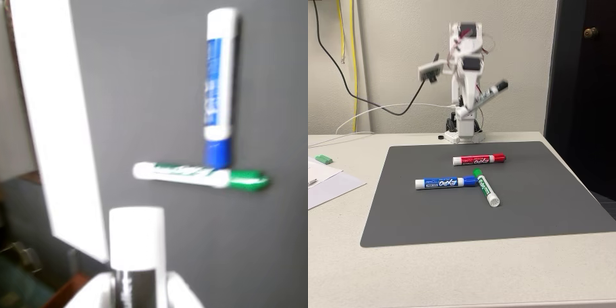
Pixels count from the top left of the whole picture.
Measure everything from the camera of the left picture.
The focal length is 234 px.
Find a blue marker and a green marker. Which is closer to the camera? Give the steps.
Blue marker: pixel (220, 100), depth: about 19.6 cm
Green marker: pixel (199, 176), depth: about 22.6 cm
Compare the depths: 19.6 < 22.6
Answer: blue marker
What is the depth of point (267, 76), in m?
0.177
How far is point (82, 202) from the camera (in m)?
0.400
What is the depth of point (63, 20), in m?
0.283
